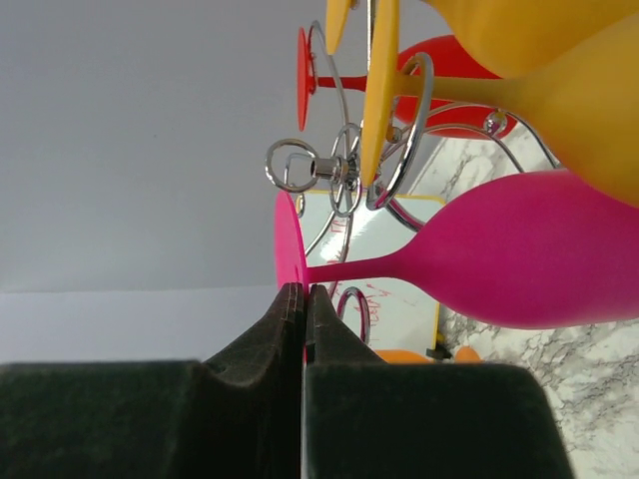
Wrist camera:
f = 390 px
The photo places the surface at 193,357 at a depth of 0.984 m.
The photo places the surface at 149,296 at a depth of 1.041 m.
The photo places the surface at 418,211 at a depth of 0.669 m.
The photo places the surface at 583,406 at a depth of 0.430 m.
